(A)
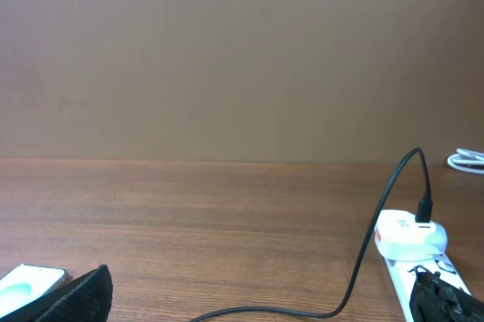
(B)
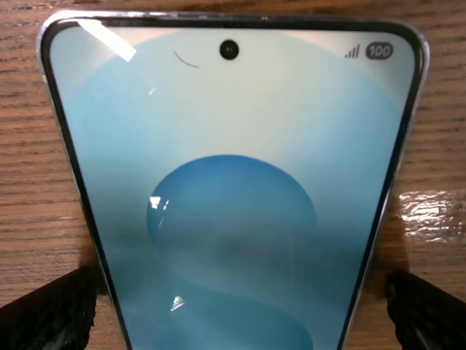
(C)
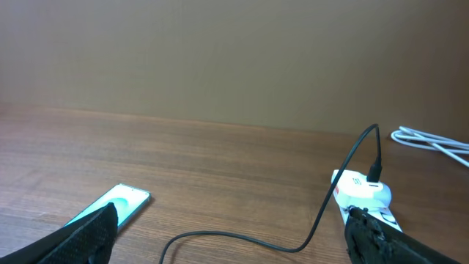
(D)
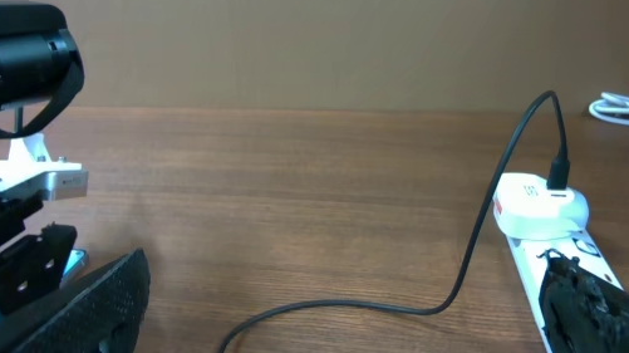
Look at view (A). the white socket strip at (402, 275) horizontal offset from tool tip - right 14.3 cm
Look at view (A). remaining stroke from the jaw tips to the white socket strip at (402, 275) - 17.6 cm
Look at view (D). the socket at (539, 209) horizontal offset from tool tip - right 15.4 cm
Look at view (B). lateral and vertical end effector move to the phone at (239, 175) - left 0.1 cm, up 4.0 cm
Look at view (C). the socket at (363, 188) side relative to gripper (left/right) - right
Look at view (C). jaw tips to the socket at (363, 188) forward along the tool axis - 19.1 cm
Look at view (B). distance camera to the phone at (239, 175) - 7.4 cm
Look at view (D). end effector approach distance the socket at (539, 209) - 19.8 cm
